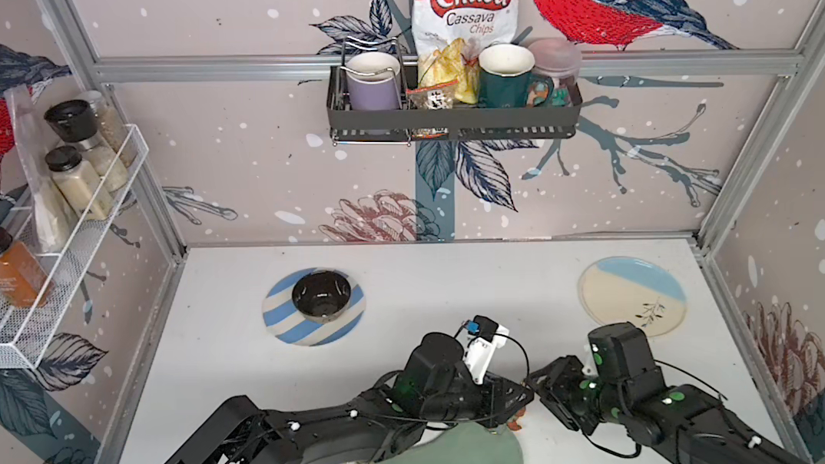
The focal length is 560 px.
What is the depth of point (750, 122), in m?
1.074
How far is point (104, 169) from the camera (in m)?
0.835
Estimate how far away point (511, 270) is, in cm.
119.5
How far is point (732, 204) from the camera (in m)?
1.181
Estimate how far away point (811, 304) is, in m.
0.970
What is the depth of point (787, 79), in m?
0.965
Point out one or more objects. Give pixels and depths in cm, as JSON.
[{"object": "tall black lid spice jar", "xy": [77, 123], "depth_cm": 79.4}, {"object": "yellow snack packet", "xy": [452, 63], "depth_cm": 84.8}, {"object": "clear plastic bag", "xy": [29, 100], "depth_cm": 83.5}, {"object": "dark ceramic bowl", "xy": [321, 294], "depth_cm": 109.2}, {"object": "pink lidded jar", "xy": [557, 61], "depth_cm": 85.9}, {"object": "green mug", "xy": [508, 74], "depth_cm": 80.7}]
